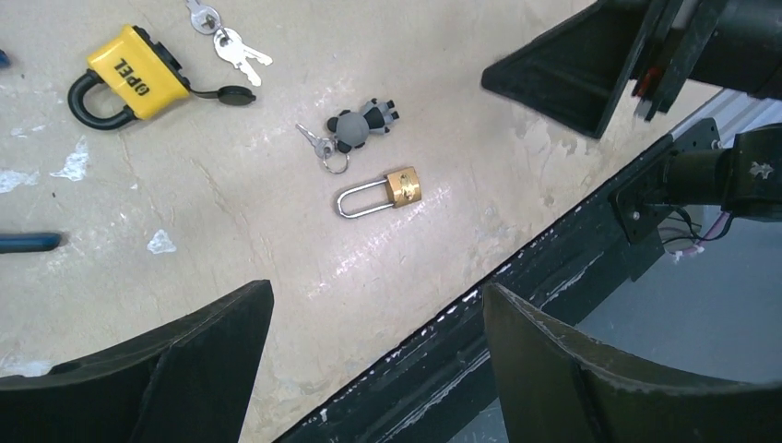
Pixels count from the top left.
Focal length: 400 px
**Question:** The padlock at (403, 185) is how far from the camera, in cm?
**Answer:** 33.4 centimetres.

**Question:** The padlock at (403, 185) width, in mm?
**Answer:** 25 millimetres.

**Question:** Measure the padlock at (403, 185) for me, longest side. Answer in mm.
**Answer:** 72 millimetres.

